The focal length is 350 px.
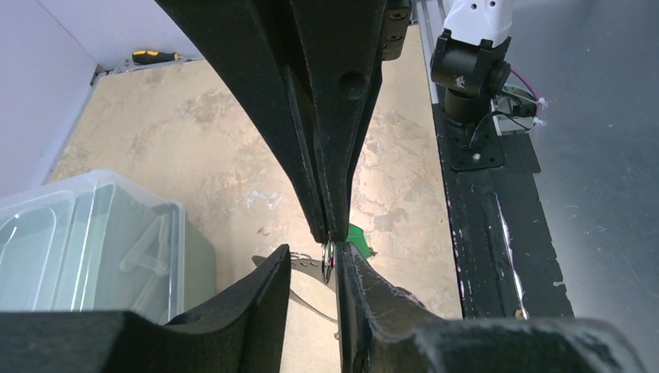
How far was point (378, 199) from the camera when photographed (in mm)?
490

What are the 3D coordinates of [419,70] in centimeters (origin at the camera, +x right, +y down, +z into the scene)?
(15.6, -19.9, 59.7)

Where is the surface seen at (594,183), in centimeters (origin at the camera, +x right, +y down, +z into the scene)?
(33.3, -0.4, 42.7)

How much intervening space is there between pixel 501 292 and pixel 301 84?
1.267 feet

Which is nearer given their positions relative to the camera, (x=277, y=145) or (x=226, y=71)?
(x=226, y=71)

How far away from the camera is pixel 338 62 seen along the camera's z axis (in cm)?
8.8

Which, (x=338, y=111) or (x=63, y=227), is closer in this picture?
(x=338, y=111)

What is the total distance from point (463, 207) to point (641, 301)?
0.204m

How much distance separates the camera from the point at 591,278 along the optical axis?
0.376m

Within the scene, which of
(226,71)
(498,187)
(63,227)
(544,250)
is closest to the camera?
(226,71)

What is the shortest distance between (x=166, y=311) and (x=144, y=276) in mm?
42

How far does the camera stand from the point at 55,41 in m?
0.740

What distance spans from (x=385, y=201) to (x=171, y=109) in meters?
0.467

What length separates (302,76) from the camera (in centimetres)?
10.1

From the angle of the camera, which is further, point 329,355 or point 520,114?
point 520,114

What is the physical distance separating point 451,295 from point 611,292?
167 millimetres

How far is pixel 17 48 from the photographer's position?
664 millimetres

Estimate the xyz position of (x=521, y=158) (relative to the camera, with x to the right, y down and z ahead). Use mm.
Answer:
(261, -37, 466)

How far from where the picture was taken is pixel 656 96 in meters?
0.467

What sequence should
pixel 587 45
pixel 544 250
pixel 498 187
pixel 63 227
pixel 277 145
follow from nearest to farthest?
1. pixel 277 145
2. pixel 63 227
3. pixel 544 250
4. pixel 498 187
5. pixel 587 45

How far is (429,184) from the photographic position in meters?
0.485

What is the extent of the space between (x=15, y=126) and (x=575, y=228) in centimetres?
91.8

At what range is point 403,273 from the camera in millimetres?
432
